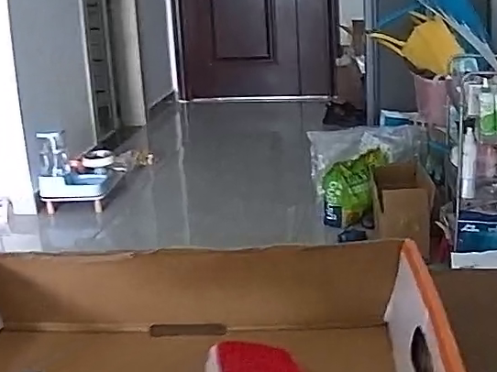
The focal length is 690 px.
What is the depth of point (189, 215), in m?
2.881
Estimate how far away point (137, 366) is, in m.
0.470
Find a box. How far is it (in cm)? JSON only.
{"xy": [402, 189], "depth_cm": 220.9}
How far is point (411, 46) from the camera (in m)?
2.562
